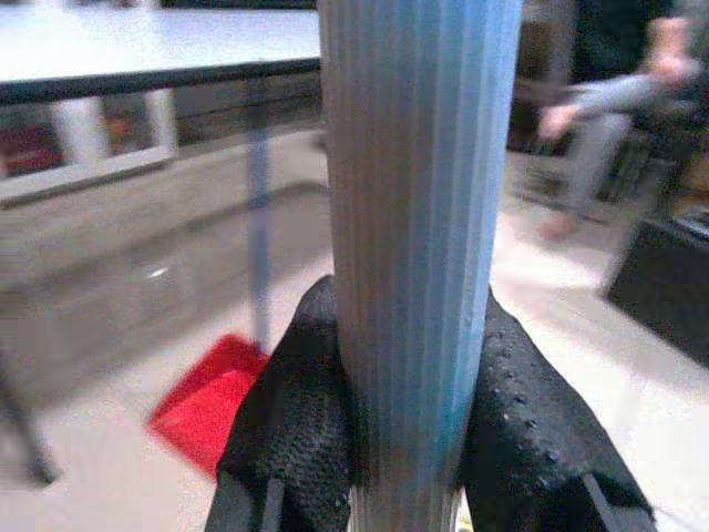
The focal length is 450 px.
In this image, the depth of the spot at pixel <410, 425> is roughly 0.064 m.
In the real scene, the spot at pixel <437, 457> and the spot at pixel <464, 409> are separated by 0.009 m, point to point.
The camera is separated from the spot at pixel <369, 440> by 0.069 m.
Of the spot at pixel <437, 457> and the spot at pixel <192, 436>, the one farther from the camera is the spot at pixel <192, 436>.
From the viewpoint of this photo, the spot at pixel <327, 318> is 0.070 m away.
